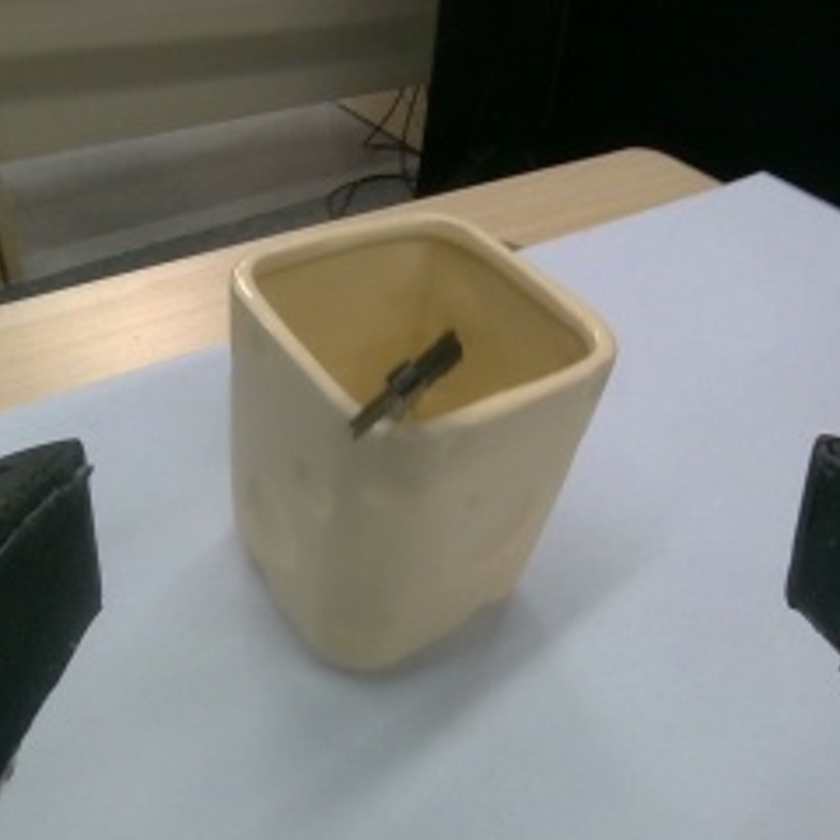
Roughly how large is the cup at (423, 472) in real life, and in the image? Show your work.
Real size: about 13.1 cm
Edges: (423, 215), (423, 649)
Apparent size = 649 - 215 = 434 px
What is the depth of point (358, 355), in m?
0.249
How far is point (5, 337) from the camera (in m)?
0.362
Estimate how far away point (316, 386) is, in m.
0.167
